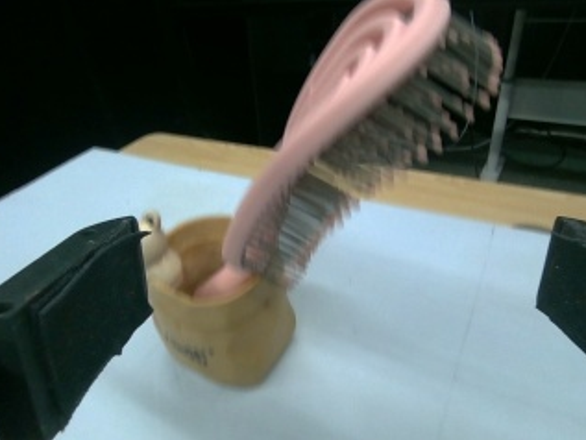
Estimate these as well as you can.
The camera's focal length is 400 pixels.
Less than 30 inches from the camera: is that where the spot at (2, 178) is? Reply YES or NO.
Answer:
NO
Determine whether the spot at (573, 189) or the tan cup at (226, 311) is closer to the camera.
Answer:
tan cup at (226, 311)
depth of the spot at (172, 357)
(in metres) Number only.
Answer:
0.264
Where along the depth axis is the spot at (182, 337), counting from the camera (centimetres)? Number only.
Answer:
21.9
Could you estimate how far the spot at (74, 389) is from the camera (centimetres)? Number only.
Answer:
6.7
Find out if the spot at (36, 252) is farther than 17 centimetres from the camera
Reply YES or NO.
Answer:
YES
